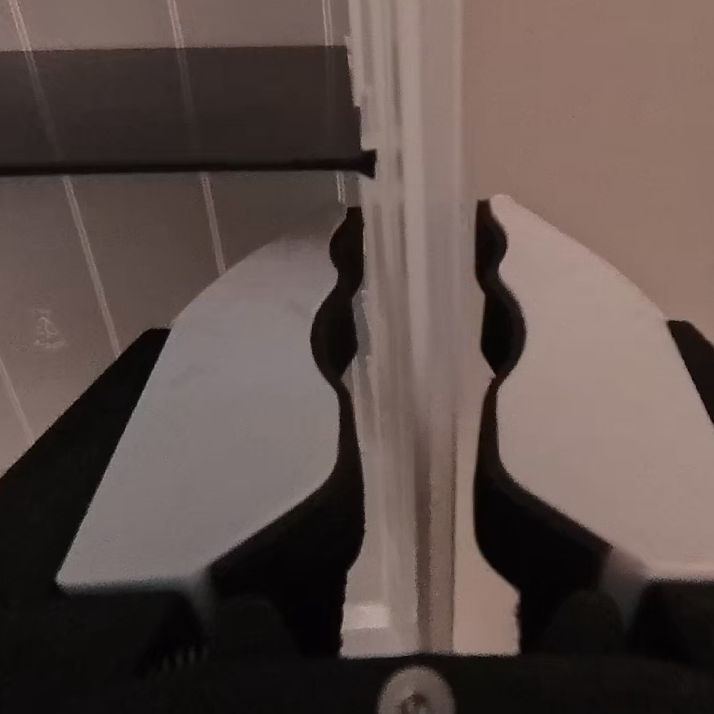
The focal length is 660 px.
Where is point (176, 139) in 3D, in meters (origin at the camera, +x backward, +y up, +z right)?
(-0.107, 0.037, -0.029)

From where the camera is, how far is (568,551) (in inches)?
2.70

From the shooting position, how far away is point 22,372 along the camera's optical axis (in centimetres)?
21.2

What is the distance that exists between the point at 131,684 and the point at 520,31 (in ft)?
0.475

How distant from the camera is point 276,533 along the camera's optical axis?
0.237 ft

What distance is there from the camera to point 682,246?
177mm

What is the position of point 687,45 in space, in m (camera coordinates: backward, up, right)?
(-0.143, 0.077, 0.082)

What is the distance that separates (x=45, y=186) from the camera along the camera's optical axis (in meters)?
0.174

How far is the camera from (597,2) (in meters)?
0.138

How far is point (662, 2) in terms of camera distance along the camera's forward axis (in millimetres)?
137

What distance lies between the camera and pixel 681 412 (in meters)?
0.079

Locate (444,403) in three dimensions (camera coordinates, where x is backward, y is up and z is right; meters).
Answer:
(-0.109, -0.006, 0.015)

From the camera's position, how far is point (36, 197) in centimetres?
17.6
